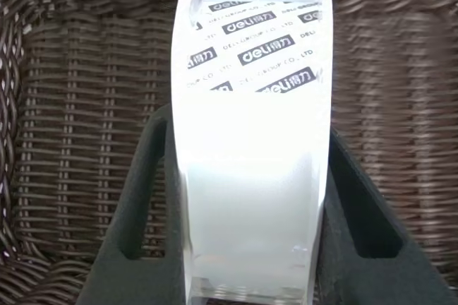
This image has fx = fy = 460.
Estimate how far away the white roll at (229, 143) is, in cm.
12.1
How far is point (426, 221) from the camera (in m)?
0.21
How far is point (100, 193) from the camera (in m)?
0.23
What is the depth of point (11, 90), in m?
0.23
